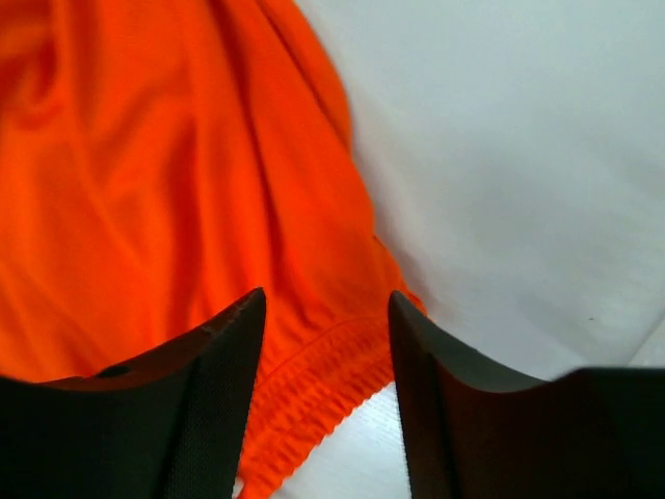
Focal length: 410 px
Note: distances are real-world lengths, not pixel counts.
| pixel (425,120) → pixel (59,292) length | 0.226 m |
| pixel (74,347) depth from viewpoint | 0.237 m |
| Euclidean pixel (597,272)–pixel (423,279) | 0.100 m |
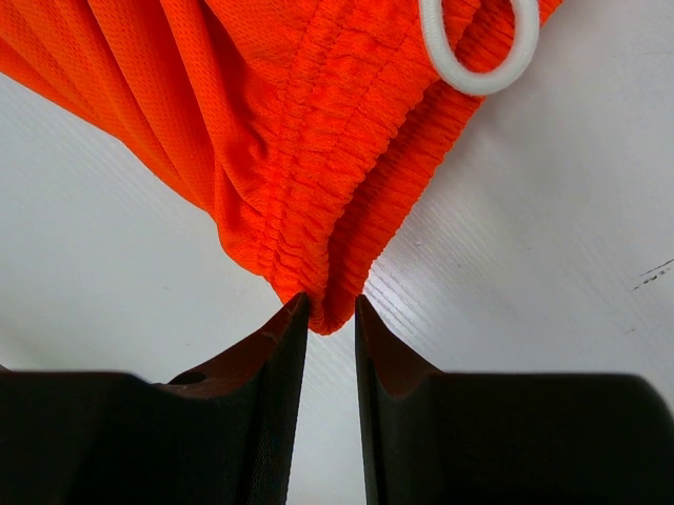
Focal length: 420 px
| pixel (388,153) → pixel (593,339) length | 0.141 m |
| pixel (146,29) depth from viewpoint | 0.137 m |
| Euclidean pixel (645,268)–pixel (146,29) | 0.219 m |
